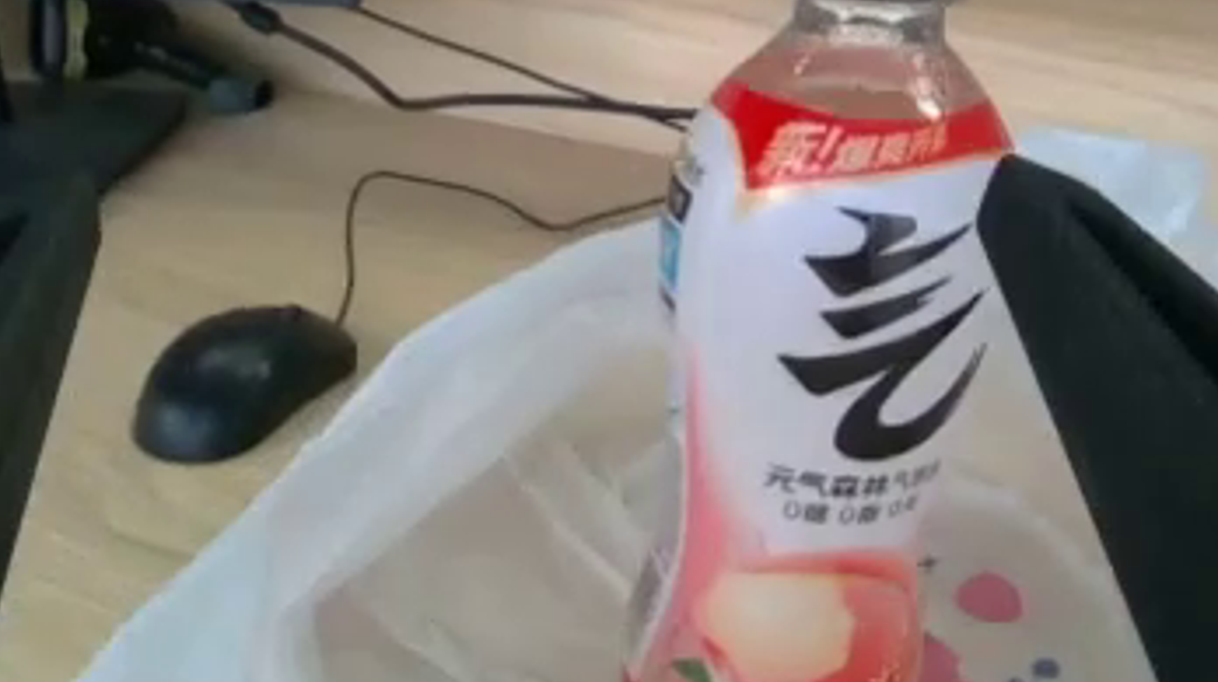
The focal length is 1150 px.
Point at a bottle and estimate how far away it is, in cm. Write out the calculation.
Position in the image: (831, 292)
Endpoints: (674, 332), (977, 359)
Size in the image = √((977 − 674)² + (359 − 332)²) = 304 px
Real size ≈ 5.2 cm
Depth = focal length × real size / size in the image = 1150 × 5.2 / 304 = 19.7 cm
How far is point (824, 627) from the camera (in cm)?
22.6
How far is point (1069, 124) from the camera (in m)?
0.520
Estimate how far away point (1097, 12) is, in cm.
49.1
